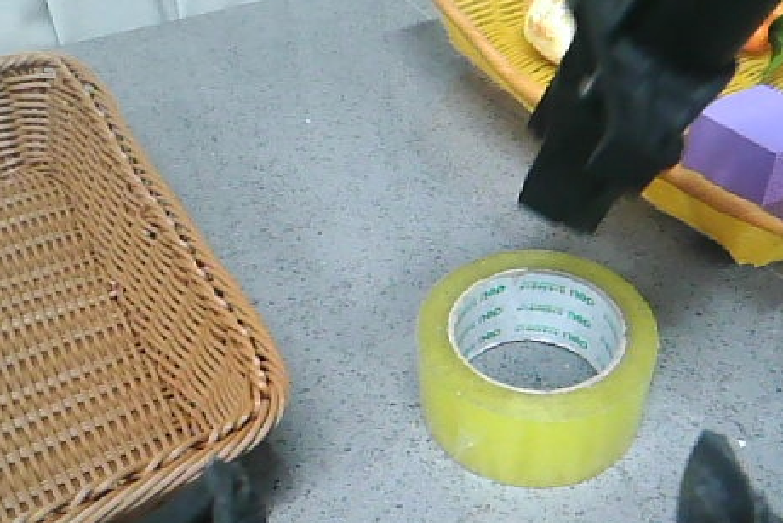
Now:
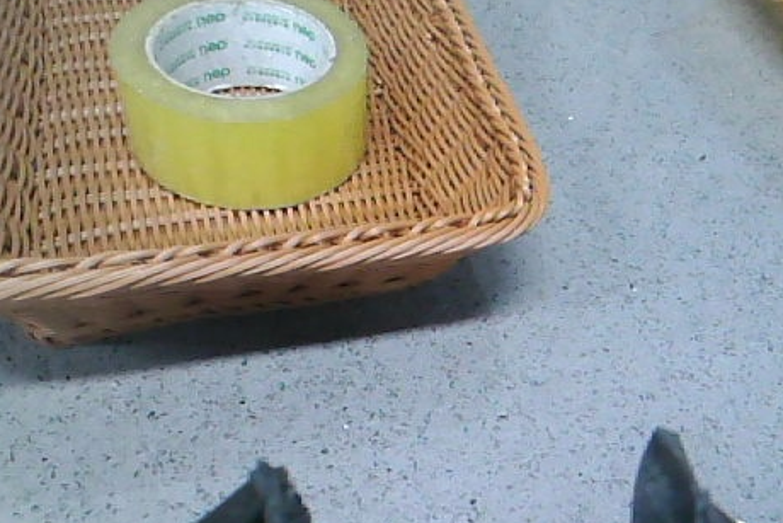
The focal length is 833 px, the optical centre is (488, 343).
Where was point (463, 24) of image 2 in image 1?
[176, 217]
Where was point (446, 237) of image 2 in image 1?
[186, 465]
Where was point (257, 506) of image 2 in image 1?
on the gripper
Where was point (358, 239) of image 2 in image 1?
[87, 499]
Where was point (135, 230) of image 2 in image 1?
out of view
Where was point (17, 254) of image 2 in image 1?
out of view
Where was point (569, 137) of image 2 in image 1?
[325, 283]
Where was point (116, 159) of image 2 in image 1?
out of view
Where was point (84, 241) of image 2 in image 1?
out of view
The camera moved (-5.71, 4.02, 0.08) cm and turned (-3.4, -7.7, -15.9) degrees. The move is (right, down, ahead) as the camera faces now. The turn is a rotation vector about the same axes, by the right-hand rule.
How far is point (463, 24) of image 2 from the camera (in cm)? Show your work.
Match in image 1: (176, 217)
Lens distortion: small
Without the rotation = (176, 217) rotated by (3.4, 7.7, 15.9) degrees = (345, 108)
Shift in x = 345 - 463 = -118 px
Pixels from centre = 345 - 488 = -143 px
Depth = (focal length * move right - pixels from centre * move ahead) / shift = (833 * (-5.71) - (-143) * 0.08) / (-118) = (-4756.43 - (-11.44)) / (-118) = -4744.99 / (-118) = 40.2 cm
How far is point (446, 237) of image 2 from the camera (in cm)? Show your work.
Match in image 1: (186, 465)
Lens distortion: small
Without the rotation = (186, 465) rotated by (3.4, 7.7, 15.9) degrees = (293, 343)
Shift in x = 293 - 446 = -153 px
Pixels from centre = 293 - 488 = -195 px
Depth = (focal length * move right - pixels from centre * move ahead) / shift = (833 * (-5.71) - (-195) * 0.08) / (-153) = (-4756.43 - (-15.6)) / (-153) = -4740.83 / (-153) = 31.0 cm
